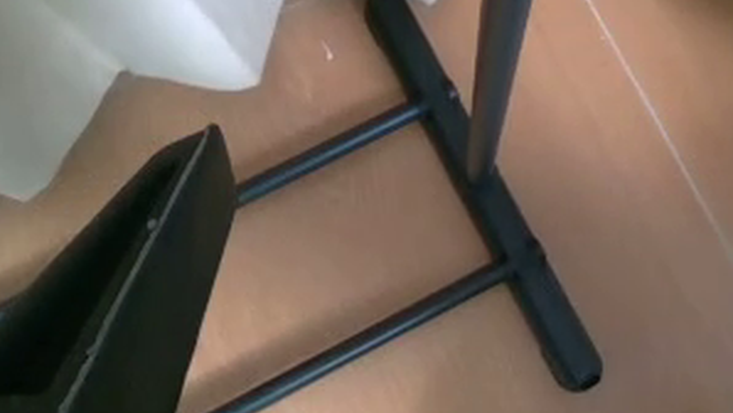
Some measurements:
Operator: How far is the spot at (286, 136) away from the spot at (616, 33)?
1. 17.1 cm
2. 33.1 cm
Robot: 2
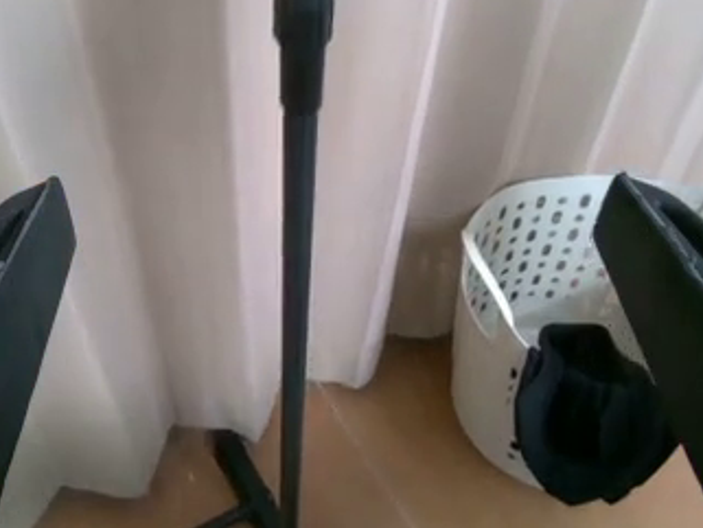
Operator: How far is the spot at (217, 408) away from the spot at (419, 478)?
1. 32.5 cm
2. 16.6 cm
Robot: 1
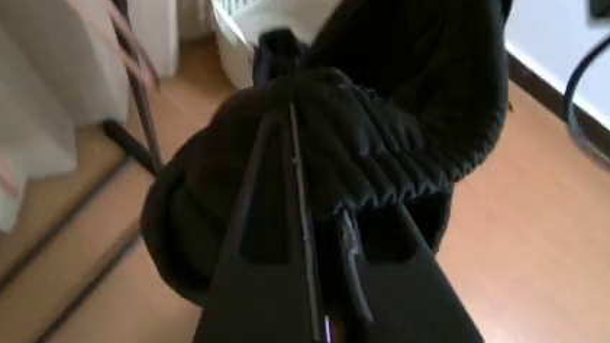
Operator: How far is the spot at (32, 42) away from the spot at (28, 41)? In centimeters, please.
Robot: 0.9 cm
